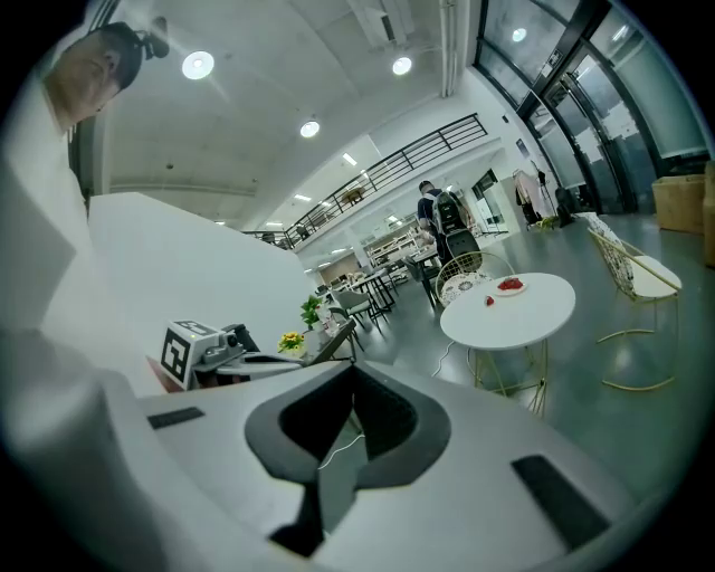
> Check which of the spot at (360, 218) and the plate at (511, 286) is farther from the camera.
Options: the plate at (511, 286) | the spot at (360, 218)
the spot at (360, 218)
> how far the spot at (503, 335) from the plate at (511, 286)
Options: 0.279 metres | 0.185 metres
0.279 metres
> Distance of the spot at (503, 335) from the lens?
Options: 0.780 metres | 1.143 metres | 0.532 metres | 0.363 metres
0.363 metres
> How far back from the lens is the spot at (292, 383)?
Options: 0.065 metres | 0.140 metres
0.065 metres
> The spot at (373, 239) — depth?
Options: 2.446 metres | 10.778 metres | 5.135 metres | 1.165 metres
5.135 metres
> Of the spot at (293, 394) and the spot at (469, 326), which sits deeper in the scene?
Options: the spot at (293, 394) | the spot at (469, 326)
the spot at (469, 326)
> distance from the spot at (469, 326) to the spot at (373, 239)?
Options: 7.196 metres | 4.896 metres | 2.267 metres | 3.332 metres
4.896 metres
